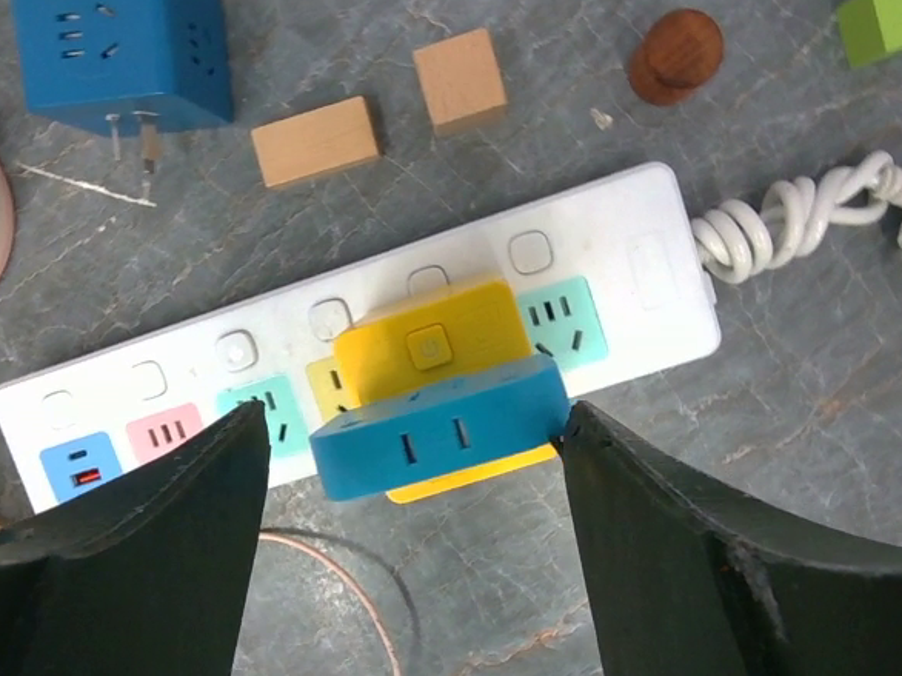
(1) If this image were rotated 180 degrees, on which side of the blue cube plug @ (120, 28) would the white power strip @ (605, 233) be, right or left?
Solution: left
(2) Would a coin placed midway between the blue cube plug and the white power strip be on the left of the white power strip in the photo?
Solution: yes
